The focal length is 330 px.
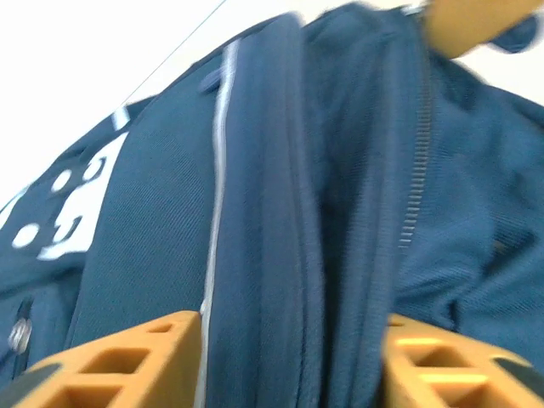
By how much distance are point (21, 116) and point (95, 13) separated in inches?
7.06

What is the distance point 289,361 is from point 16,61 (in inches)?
20.43

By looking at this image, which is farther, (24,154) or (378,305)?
(24,154)

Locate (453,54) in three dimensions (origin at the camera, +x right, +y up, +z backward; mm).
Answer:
(68, 54, -120)

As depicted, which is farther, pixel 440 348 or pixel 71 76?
pixel 71 76

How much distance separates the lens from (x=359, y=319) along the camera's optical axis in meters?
0.067

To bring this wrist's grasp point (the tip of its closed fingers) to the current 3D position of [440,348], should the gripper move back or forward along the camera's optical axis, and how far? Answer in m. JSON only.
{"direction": "back", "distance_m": 0.024}

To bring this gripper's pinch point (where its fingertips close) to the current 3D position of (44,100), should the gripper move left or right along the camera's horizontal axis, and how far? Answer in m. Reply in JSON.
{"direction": "left", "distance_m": 0.313}

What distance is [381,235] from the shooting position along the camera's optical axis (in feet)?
0.227

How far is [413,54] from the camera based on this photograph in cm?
9.1

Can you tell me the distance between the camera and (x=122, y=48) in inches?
20.36

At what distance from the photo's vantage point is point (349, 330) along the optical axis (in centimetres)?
6.6

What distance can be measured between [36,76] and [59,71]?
0.102ft

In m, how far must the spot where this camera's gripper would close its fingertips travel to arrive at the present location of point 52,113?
0.515

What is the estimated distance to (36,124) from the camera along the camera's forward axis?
18.10 inches

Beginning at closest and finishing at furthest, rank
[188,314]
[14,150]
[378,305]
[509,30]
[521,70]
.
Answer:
[378,305]
[188,314]
[509,30]
[521,70]
[14,150]

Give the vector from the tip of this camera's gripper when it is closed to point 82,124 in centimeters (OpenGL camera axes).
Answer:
(-28.8, 15.4, -41.5)

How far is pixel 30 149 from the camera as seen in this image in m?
0.464

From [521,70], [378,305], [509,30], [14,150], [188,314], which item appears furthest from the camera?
[14,150]

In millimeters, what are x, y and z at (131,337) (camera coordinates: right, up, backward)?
(-31, -31, -75)

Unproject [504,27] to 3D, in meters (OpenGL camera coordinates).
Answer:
(0.074, 0.055, -0.103)

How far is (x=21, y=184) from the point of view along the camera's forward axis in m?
0.469

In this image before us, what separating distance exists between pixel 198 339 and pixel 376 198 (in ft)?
0.201

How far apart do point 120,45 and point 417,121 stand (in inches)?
21.90

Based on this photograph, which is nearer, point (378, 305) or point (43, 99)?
point (378, 305)

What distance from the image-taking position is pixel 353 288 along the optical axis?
67 mm

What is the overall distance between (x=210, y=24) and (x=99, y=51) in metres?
0.174
